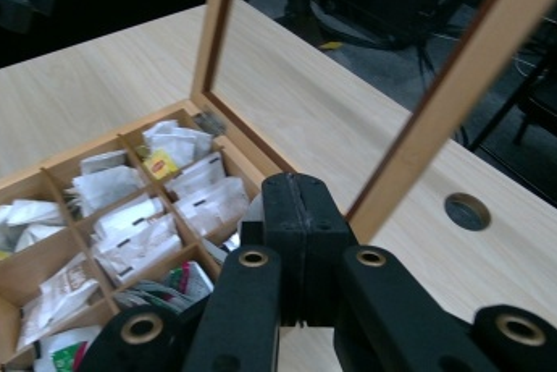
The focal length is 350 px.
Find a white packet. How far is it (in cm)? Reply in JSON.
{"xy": [29, 211], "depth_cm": 28.3}
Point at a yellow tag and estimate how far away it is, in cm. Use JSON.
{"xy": [159, 164], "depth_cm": 32.3}
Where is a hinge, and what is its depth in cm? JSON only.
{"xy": [210, 125], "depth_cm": 34.0}
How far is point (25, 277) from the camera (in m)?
0.268
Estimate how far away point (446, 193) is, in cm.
39.6
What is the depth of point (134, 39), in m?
0.559
